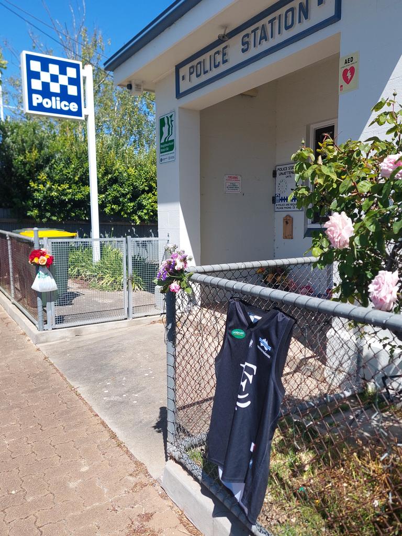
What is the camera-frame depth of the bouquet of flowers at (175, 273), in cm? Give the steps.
Edges: (173, 245), (173, 292)
Real span parallel to the image plane ≈ 29.8 cm
Apparent span = 292 - 245 = 47 px
Focal length ≈ 410 px
Depth = focal length × real span / apparent span = 410 × 29.8 / 47 = 260.0 cm
